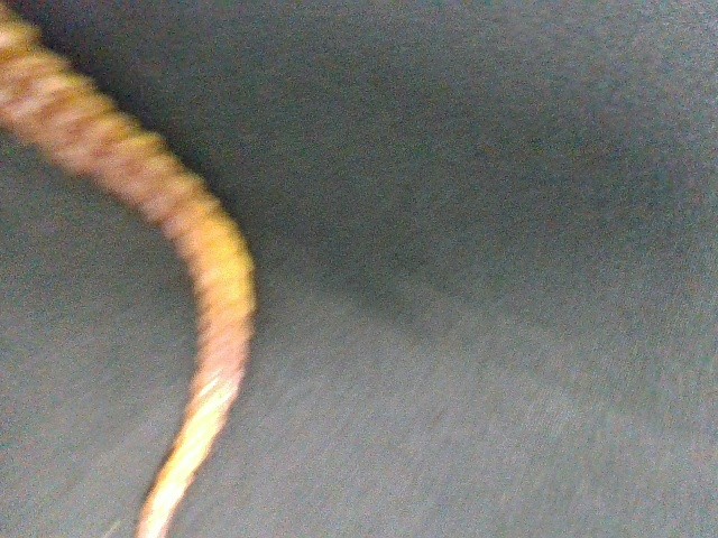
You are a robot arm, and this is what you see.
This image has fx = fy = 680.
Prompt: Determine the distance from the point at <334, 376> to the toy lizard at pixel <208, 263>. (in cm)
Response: approx. 3.4 centimeters

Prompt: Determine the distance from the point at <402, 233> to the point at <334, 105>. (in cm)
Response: approx. 2.9 centimeters

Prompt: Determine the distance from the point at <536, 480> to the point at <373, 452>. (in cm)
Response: approx. 3.3 centimeters

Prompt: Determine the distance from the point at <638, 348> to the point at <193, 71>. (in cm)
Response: approx. 10.5 centimeters

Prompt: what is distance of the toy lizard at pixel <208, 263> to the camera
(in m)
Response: approx. 0.136 meters

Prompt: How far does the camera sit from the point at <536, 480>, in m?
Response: approx. 0.138 meters

